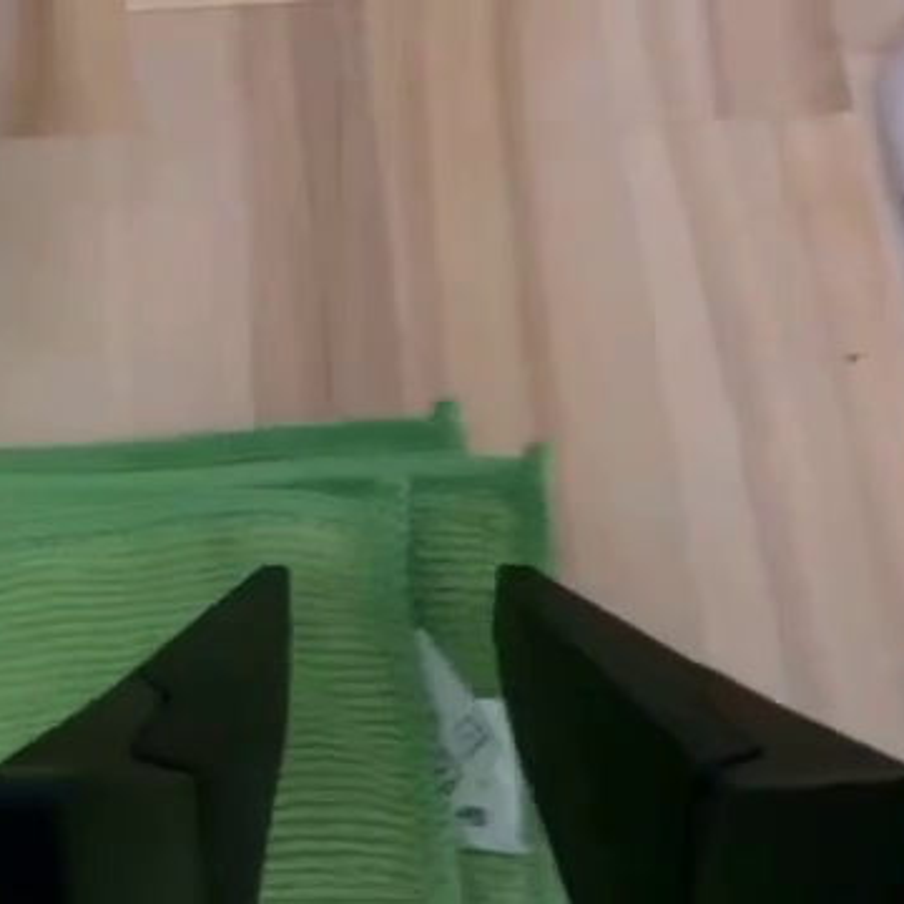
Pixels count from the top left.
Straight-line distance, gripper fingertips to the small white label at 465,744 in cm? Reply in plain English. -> Right now, the small white label at 465,744 is 3.6 cm from the gripper tips.
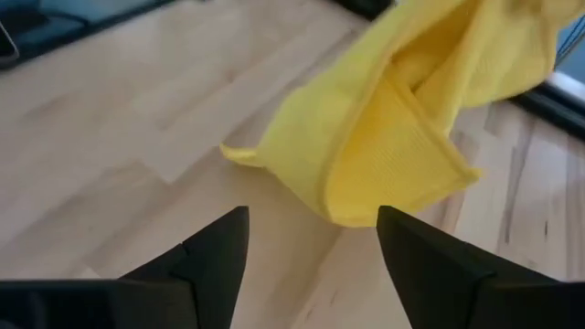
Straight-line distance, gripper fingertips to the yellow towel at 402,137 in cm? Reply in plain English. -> Right now, the yellow towel at 402,137 is 7.1 cm from the gripper tips.
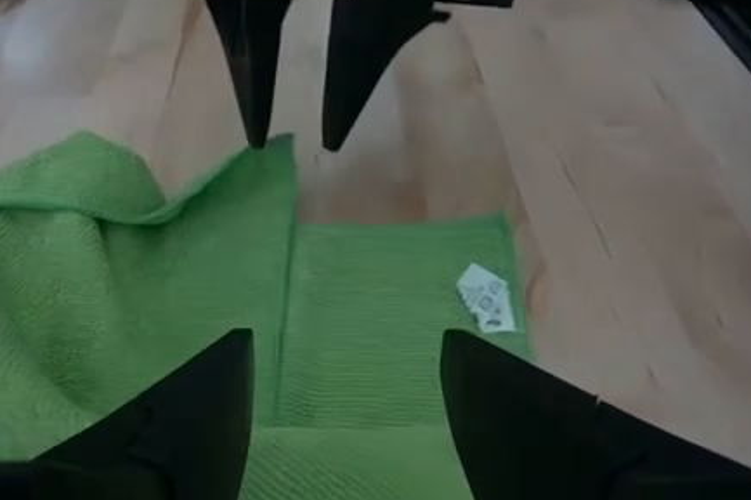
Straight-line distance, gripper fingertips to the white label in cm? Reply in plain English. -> Right now, the white label is 13.9 cm from the gripper tips.
